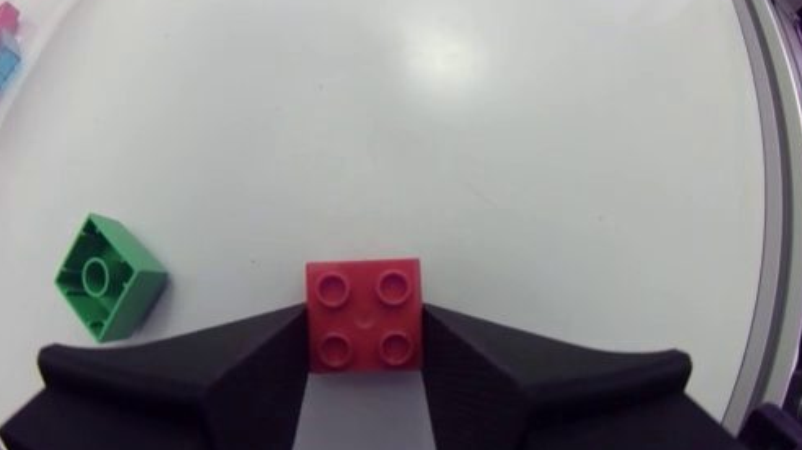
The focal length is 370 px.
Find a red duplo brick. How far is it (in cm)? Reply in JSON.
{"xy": [365, 297], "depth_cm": 9.2}
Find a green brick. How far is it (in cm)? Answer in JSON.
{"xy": [108, 279], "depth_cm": 9.8}
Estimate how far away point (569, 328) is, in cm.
11.2
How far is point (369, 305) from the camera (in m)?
0.09
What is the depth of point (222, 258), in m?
0.12
